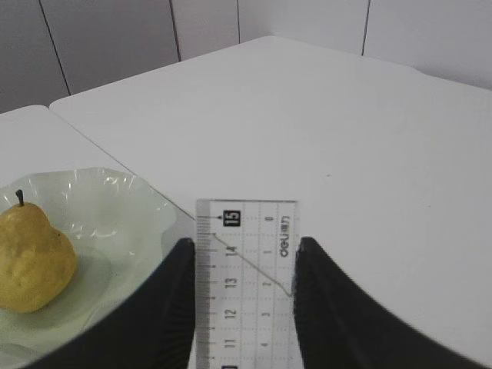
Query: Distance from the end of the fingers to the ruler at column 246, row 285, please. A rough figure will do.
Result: 0.01 meters
